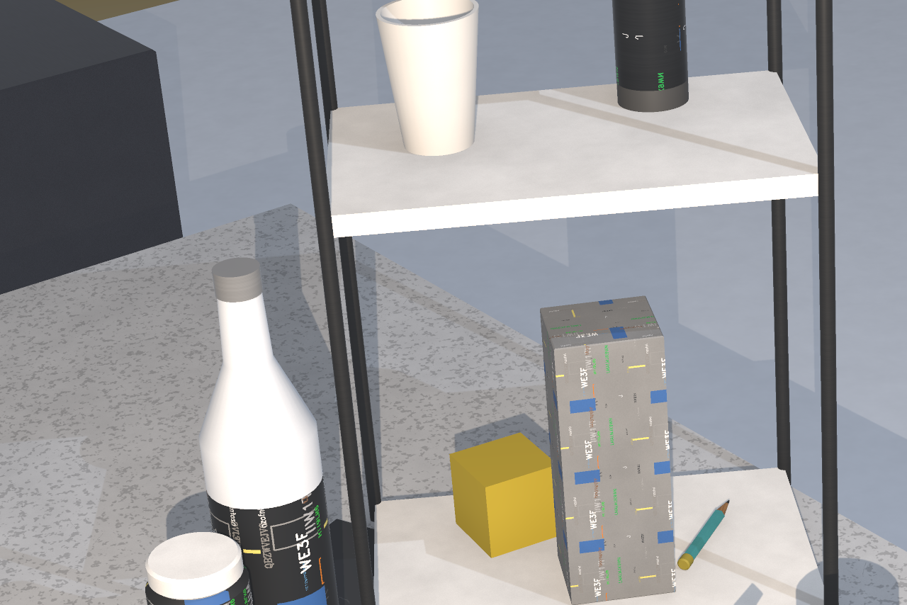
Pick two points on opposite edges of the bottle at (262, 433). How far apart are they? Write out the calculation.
Real span ~ 7.5 cm
Endpoints: (199, 442), (317, 427)
Apparent span = sqrt((317 - 199)**2 + (442 - 427)**2) = 119 px
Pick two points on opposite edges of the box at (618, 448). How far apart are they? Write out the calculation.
Real span ~ 8.1 cm
Endpoints: (551, 454), (668, 445)
Apparent span = sqrt((668 - 551)**2 + (454 - 445)**2) = 117 px
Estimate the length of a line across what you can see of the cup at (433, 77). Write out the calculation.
Real span ~ 5.5 cm
Endpoints: (389, 77), (475, 77)
Apparent span = 475 - 389 = 86 px
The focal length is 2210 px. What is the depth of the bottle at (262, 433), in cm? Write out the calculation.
Depth = focal length * real span / apparent span = 2210 * 7.5 / 119 = 139.3 cm
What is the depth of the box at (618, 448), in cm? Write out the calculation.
Depth = focal length * real span / apparent span = 2210 * 8.1 / 117 = 153.0 cm
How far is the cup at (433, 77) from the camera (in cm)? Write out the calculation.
Depth = focal length * real span / apparent span = 2210 * 5.5 / 86 = 141.3 cm
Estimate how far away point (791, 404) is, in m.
3.698
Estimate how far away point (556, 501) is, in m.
1.536
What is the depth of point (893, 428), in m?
3.597
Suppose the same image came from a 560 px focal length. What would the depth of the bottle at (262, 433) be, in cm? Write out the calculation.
Depth = focal length * real span / apparent span = 560 * 7.5 / 119 = 35.3 cm
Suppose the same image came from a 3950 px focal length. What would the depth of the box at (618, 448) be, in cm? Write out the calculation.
Depth = focal length * real span / apparent span = 3950 * 8.1 / 117 = 273.5 cm
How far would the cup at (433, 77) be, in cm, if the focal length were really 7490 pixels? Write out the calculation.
Depth = focal length * real span / apparent span = 7490 * 5.5 / 86 = 479.0 cm
